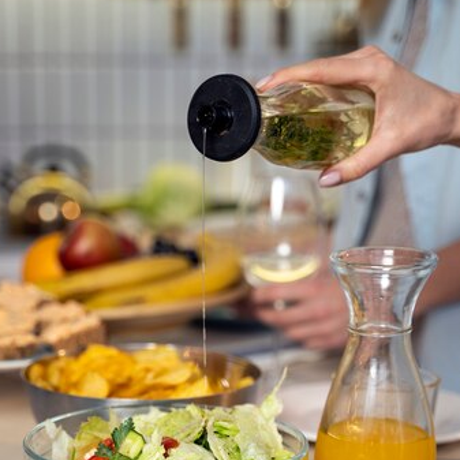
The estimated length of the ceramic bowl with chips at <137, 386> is 0.2 m.
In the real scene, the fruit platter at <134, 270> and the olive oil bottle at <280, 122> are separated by 0.8 m, point to point.
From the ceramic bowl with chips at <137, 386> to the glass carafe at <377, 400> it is 0.4 m.
